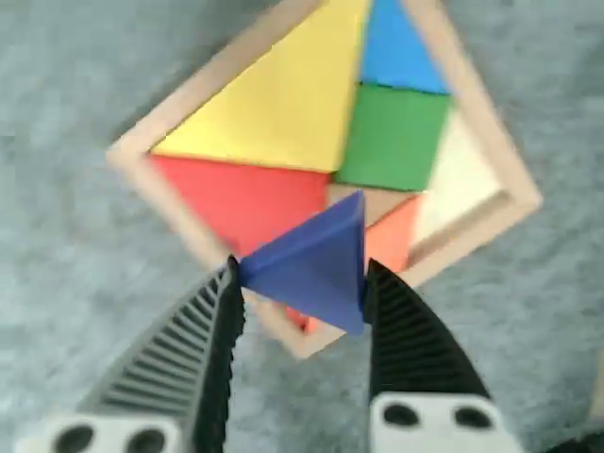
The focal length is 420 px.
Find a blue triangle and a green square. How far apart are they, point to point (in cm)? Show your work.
Blue triangle: pixel (397, 61), depth ≈ 15.5 cm
Green square: pixel (394, 131), depth ≈ 16.4 cm
Offset in the image plane ≈ 2.3 cm
Depth offset = 16.4 - 15.5 = 0.9 cm
Straight-line distance = √(offset in the image plane² + depth offset²) = √(2.3² + 0.9²) = 2.5 cm
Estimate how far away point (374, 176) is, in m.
0.17
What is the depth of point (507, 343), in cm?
19.6
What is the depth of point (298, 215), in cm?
17.4
